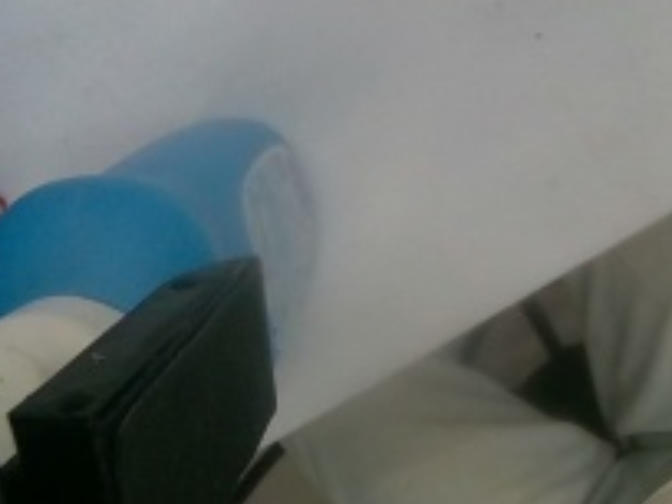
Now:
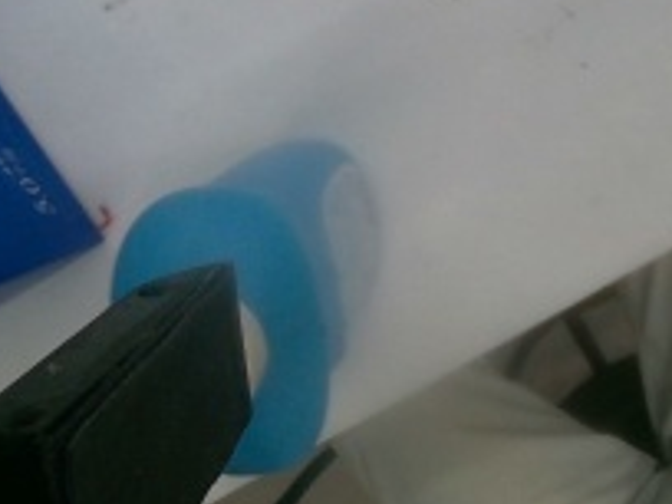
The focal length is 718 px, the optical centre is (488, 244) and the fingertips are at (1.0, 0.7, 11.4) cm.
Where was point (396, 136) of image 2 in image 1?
[332, 115]
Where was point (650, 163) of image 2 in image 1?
[607, 145]
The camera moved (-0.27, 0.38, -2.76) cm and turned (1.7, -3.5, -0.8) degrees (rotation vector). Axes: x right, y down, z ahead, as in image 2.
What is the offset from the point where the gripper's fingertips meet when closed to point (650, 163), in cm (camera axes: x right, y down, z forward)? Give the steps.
Match in image 1: (607, 145)
Lens distortion: small
Corrected for the turn = (607, 145) rotated by (-1.7, 3.5, 0.8) degrees = (653, 168)
Parallax in y = 168 - 163 = 5 px, too small to triangulate
Estimated depth ≈ 34.1 cm
Right of the camera = (x - centre x) × depth / focal length = (650 - 488) × 34.1 / 718 = 7.7 cm
Down from the camera = (y - centre y) × depth / focal length = (163 - 244) × 34.1 / 718 = -3.8 cm
Offset = (right, down, depth) - fingertips = (7.7, -3.8, 34.1) - (1.0, 0.7, 11.4) = (6.7, -4.5, 22.7) cm
If I closed now, would that point be between the fingertips? no
